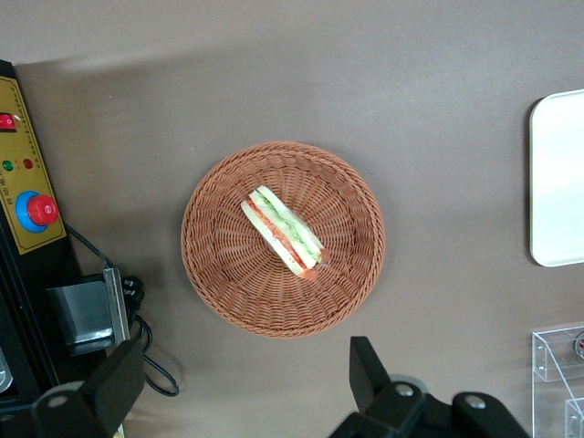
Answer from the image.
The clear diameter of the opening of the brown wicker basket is 27cm.
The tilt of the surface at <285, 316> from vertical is 40°.
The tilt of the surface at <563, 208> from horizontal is 0°.
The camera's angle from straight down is 12°.
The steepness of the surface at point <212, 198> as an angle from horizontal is 57°.
